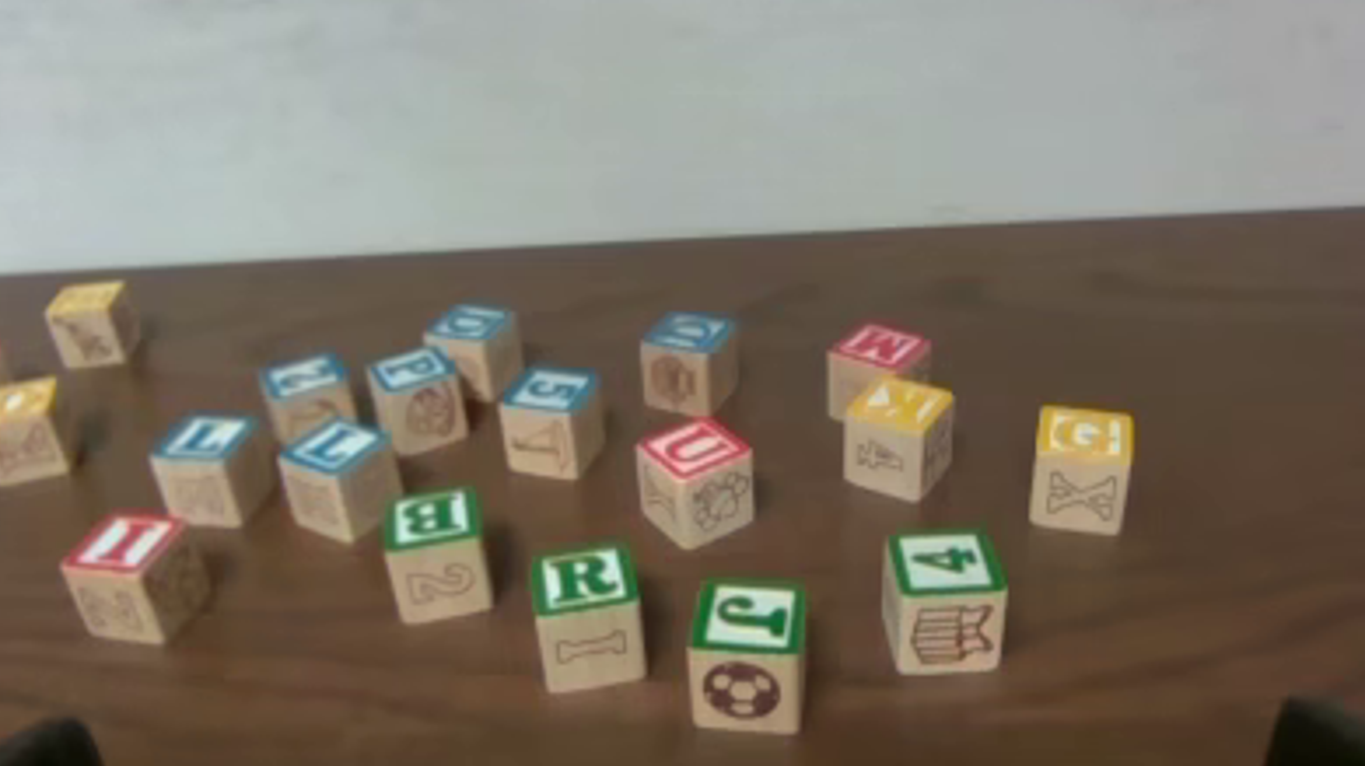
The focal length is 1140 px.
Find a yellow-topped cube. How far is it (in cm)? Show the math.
Location: (1086, 438)
Opposite edges: (1077, 528), (1088, 409)
Size in the image = sqrt((1088 - 1077)^2 + (528 - 409)^2) = 120 px
Physical size ≈ 4.0 cm
Distance from the camera = focal length * physical size / size in the image = 1140 * 4.0 / 120 = 38.0 cm
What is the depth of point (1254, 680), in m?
0.32
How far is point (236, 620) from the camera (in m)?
0.38
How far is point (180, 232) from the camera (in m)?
0.64
